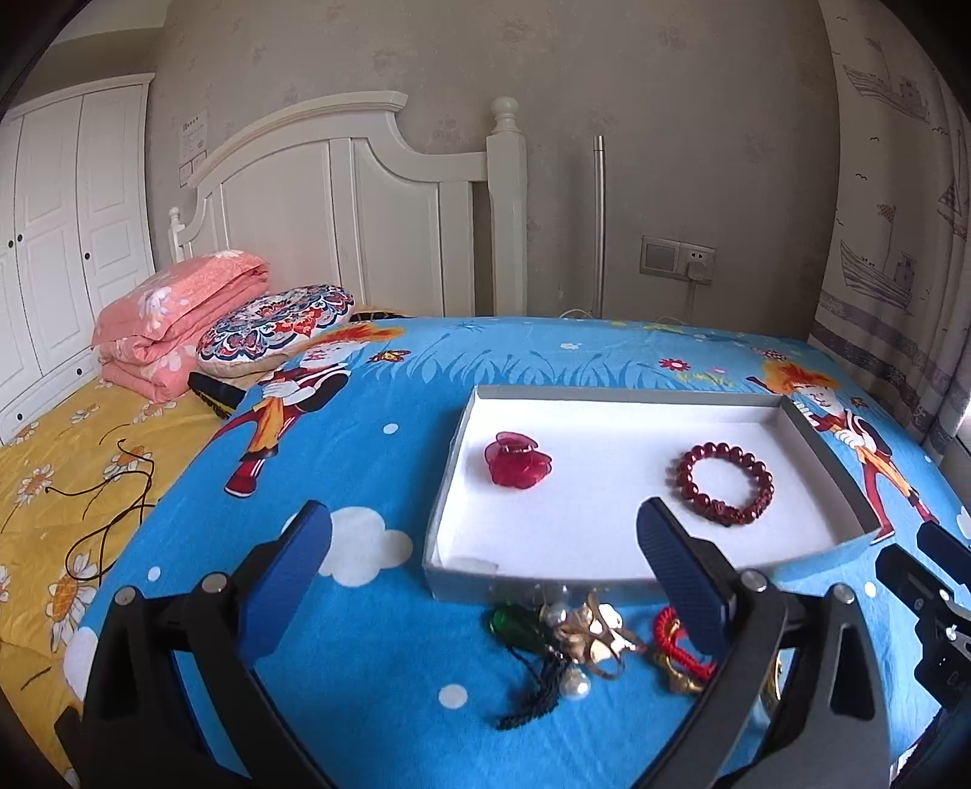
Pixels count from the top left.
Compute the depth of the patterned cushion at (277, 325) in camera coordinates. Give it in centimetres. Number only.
61.6
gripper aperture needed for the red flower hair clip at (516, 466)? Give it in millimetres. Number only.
41
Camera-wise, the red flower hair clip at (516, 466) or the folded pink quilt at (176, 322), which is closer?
red flower hair clip
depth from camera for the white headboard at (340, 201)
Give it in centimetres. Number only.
84.6
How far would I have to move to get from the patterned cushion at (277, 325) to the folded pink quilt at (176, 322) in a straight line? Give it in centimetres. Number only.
42.5
